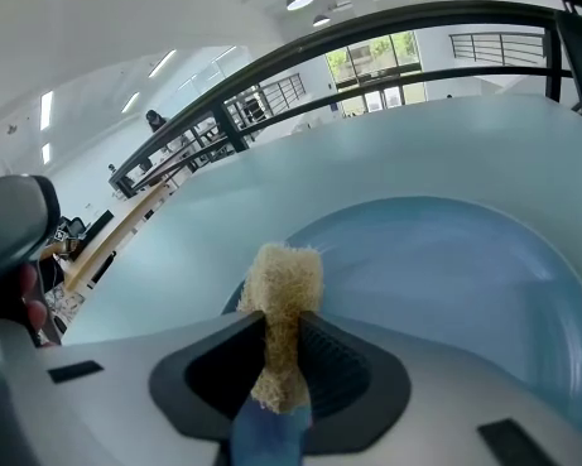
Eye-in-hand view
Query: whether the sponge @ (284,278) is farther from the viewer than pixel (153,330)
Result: No.
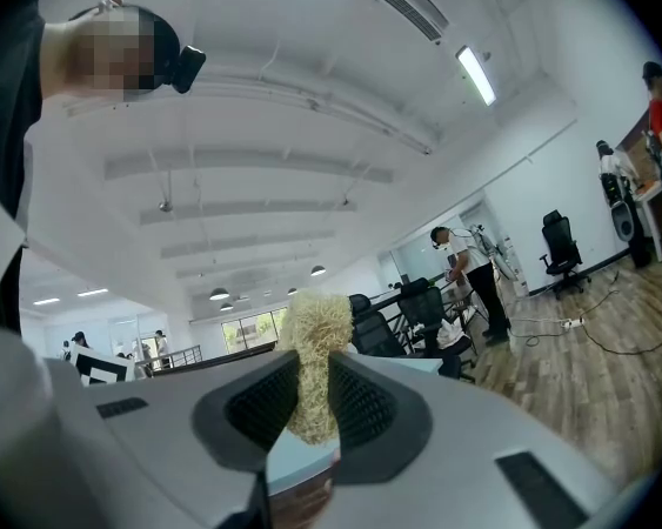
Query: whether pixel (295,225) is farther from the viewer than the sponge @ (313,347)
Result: Yes.
